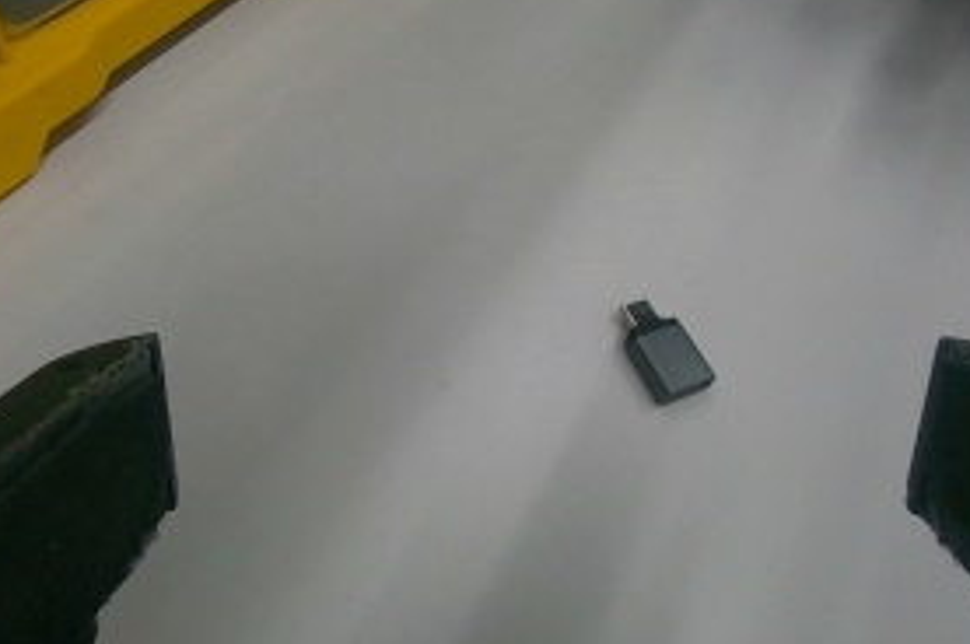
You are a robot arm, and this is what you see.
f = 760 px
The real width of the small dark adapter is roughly 16 millimetres.
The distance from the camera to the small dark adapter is 178 millimetres.
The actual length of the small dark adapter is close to 26 millimetres.
